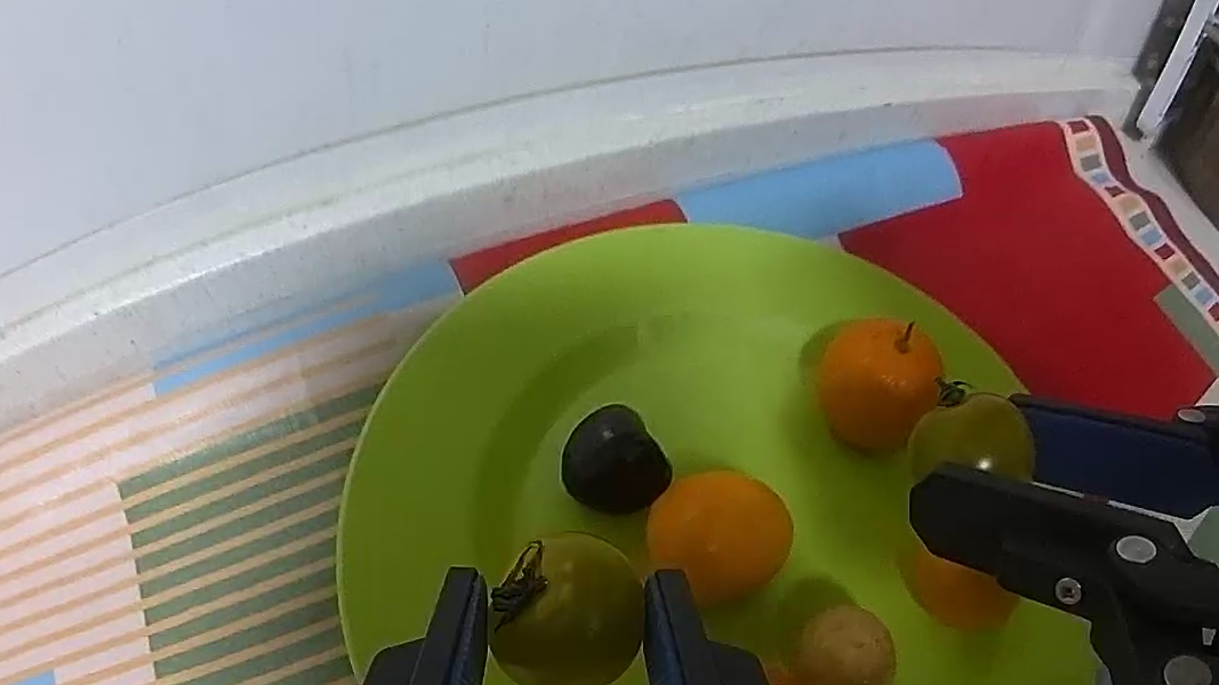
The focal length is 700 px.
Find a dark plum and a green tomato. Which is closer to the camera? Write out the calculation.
Dark plum: pixel (614, 459), depth ≈ 17.3 cm
Green tomato: pixel (568, 625), depth ≈ 10.6 cm
Compare the depths: 10.6 < 17.3
Closer to the camera: green tomato
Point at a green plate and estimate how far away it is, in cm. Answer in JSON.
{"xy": [459, 436], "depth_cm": 18.7}
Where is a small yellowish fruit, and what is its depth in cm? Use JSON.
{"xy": [848, 653], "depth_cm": 14.2}
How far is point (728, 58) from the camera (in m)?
0.228
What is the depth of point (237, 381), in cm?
19.9
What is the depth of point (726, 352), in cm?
21.6
